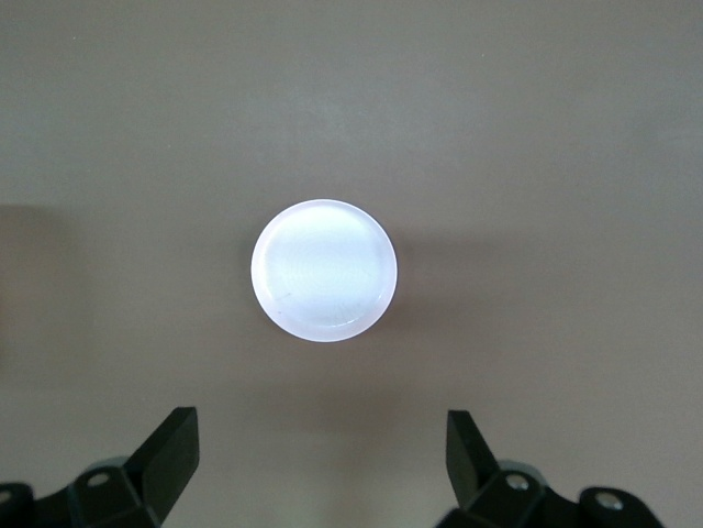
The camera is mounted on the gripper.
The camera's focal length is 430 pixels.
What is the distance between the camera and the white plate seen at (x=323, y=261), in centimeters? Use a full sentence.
Relative to the camera, the white plate seen at (x=323, y=261) sits at a depth of 55.3 centimeters.
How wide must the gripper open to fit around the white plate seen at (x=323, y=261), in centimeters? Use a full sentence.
In reality, the white plate seen at (x=323, y=261) is 18.4 centimeters wide.
